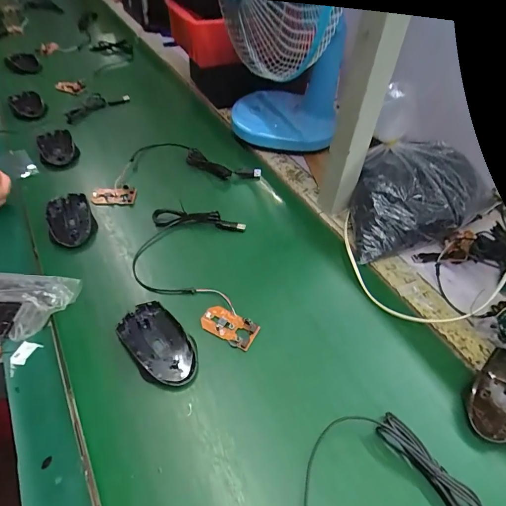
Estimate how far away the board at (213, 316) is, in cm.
47.1
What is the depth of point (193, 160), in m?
0.61
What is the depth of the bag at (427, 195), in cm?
53.8
